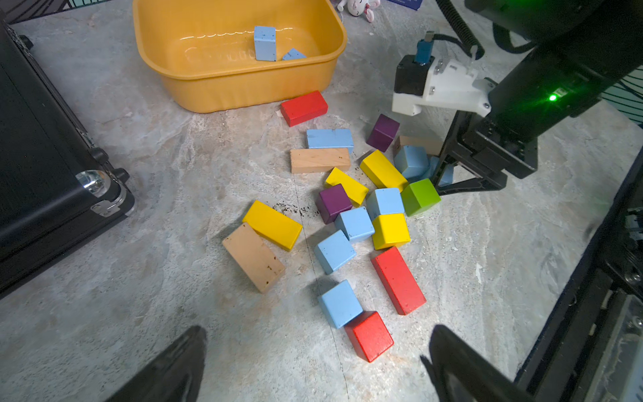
[request] Give me the direct distance from the spot at (182, 183) to the blue cube located at (340, 304). Tell me briefly.
[reply] 21 centimetres
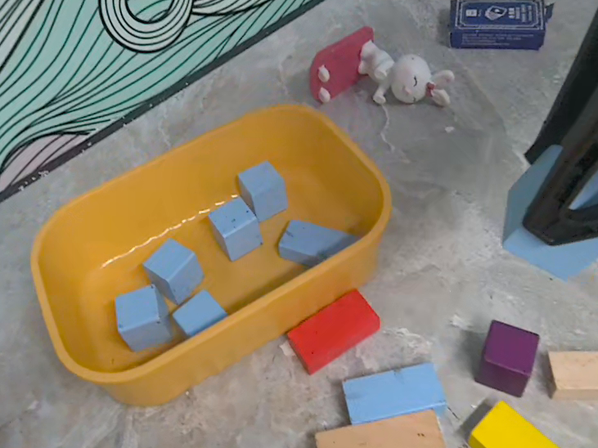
[request] Give me the direct distance from the long blue brick located at (393, 392) to the navy packet located at (497, 23). Tell me briefly.
[reply] 39 centimetres
